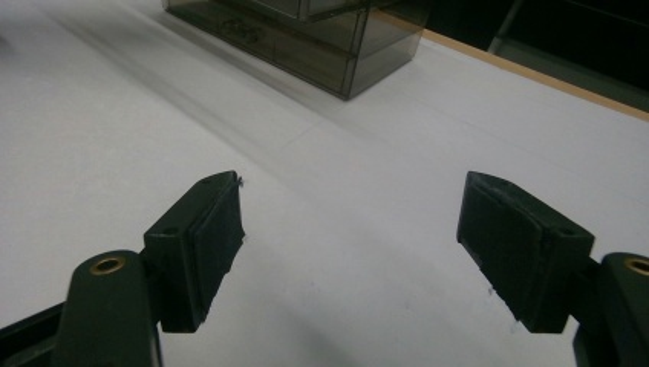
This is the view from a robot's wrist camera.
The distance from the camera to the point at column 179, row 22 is 32.6cm.
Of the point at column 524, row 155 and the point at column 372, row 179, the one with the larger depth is the point at column 524, row 155.
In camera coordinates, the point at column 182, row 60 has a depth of 27.3cm.
